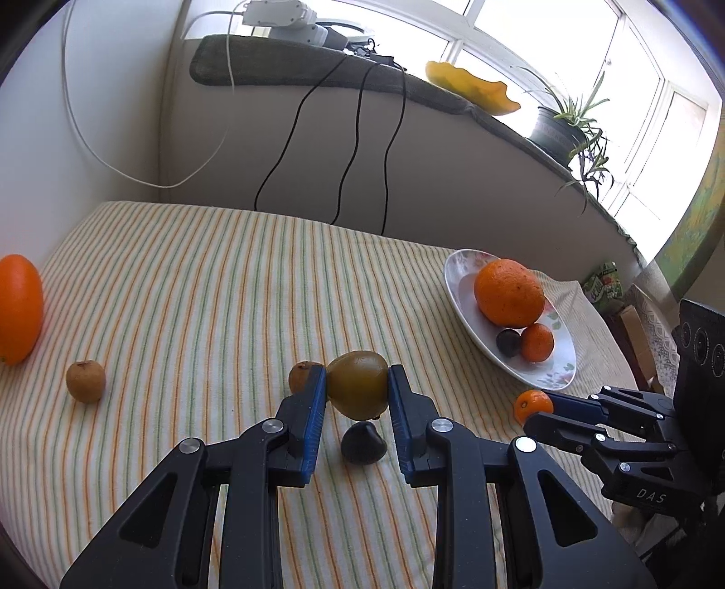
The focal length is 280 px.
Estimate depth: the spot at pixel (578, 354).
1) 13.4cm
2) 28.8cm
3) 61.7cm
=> 2
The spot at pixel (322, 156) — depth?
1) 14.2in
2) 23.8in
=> 1
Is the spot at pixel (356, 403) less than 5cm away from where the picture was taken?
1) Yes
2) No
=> 2
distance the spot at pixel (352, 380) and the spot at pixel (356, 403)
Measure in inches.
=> 0.4in
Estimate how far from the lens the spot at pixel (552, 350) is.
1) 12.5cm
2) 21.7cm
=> 2
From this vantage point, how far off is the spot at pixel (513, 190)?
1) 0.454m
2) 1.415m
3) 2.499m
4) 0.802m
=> 1
